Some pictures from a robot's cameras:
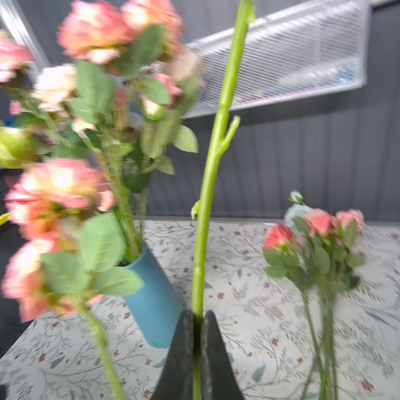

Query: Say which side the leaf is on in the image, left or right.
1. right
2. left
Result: 2
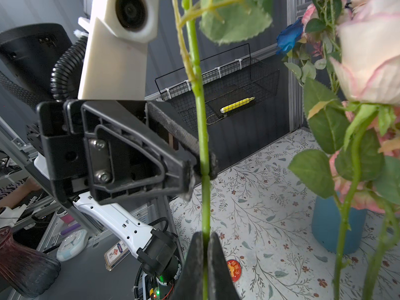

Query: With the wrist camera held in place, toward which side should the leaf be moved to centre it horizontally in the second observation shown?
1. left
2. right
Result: 1
